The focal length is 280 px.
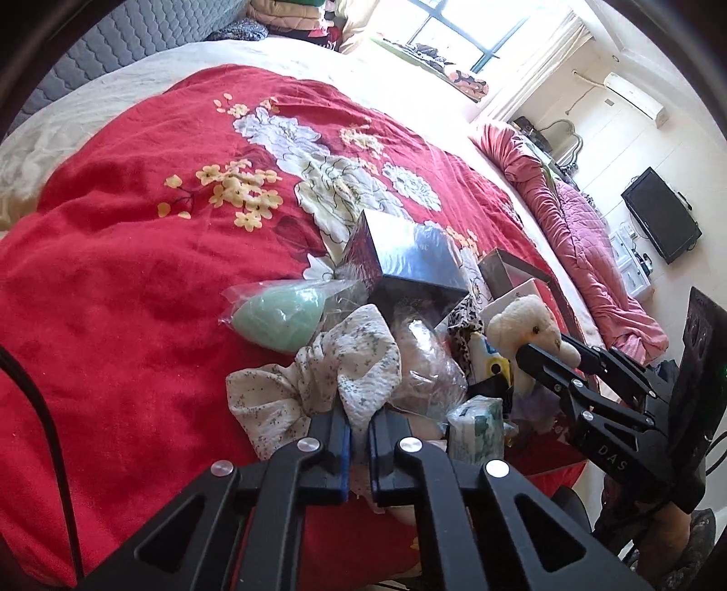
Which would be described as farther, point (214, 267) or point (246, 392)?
point (214, 267)

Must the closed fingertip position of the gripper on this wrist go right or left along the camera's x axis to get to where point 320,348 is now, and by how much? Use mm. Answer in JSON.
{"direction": "left", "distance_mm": 19}

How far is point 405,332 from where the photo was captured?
0.171 m

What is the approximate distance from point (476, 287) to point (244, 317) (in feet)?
0.921

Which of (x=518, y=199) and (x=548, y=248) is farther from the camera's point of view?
(x=518, y=199)

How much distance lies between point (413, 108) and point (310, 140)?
0.761 meters

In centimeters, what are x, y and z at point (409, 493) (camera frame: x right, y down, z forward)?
(1.3, 4.8, 6.5)

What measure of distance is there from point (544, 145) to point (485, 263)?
3.451m

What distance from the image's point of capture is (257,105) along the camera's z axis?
32.1cm

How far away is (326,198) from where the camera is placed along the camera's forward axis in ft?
0.909

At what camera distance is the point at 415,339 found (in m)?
0.167

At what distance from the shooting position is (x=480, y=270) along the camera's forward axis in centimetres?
36.6

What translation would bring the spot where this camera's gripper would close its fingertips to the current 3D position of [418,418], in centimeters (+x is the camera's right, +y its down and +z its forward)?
(3.4, 2.4, 2.2)

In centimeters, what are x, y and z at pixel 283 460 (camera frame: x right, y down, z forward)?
(-2.2, 4.0, 7.0)

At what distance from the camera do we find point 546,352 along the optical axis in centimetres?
15.3

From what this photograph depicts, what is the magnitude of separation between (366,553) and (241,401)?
0.408 feet

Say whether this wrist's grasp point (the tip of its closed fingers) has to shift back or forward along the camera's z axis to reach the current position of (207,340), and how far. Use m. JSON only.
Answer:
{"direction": "forward", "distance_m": 0.022}

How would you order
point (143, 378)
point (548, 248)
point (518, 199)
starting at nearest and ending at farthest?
point (143, 378)
point (548, 248)
point (518, 199)

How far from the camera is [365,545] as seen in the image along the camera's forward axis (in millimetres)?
132

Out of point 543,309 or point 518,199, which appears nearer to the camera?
point 543,309

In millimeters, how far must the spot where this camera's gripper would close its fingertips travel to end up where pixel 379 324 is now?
33

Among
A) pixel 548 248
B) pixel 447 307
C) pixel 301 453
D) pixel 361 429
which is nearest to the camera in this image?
pixel 301 453

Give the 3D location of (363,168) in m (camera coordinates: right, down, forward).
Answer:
(0.003, -0.208, 0.350)

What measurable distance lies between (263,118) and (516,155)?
1004 millimetres

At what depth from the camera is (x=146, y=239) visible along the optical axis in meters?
0.151

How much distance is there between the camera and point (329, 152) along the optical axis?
343 mm

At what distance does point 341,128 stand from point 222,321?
0.404 metres
